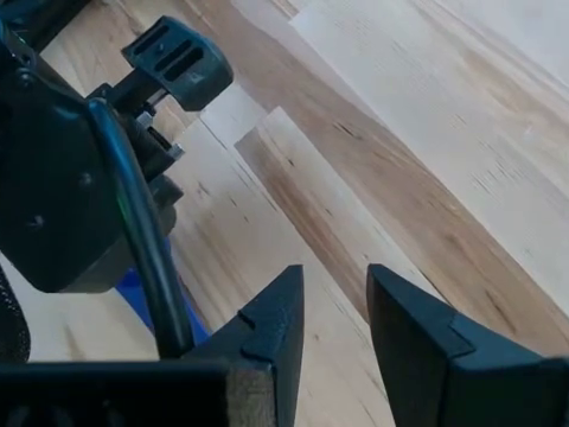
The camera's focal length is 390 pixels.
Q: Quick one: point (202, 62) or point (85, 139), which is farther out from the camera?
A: Of the two, point (85, 139) and point (202, 62), the farther is point (202, 62).
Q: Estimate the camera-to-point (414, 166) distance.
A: The distance between the lens and point (414, 166) is 23.6 cm.
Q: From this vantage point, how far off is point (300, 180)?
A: From the viewpoint of this photo, point (300, 180) is 26.1 cm away.
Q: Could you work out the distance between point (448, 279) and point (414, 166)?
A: A string stretched from point (448, 279) to point (414, 166) would measure 7.1 cm.
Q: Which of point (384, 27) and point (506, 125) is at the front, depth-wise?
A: Of point (506, 125) and point (384, 27), the one nearer the lens is point (506, 125).
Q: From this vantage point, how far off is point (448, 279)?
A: The camera sees point (448, 279) at a depth of 21.8 cm.
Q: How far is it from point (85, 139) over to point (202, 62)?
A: Straight-line distance, point (85, 139) to point (202, 62): 7.5 cm.
